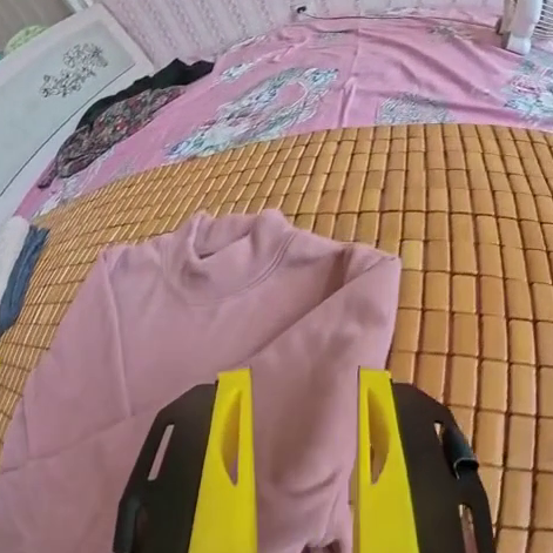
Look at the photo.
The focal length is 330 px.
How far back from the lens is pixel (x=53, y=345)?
378 mm
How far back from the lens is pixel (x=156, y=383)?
279 mm
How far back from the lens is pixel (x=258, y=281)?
302 mm
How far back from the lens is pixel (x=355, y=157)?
387 mm
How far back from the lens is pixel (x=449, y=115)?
394 mm
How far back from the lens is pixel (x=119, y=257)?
417 mm
